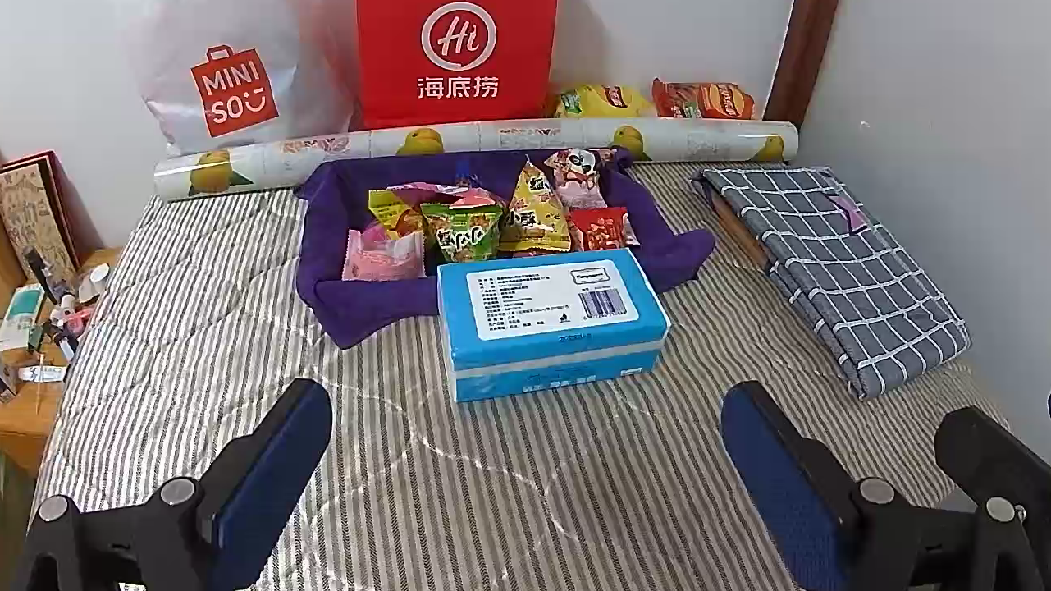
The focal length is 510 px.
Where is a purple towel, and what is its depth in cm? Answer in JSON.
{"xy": [350, 310], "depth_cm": 37.8}
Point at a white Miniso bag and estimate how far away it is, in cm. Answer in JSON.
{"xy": [231, 51], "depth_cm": 44.2}
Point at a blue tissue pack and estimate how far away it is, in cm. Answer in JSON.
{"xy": [564, 318], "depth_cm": 34.3}
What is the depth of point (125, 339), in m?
0.344
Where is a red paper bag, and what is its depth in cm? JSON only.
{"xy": [454, 6], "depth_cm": 50.5}
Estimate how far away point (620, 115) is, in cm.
66.8
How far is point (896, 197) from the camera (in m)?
0.613
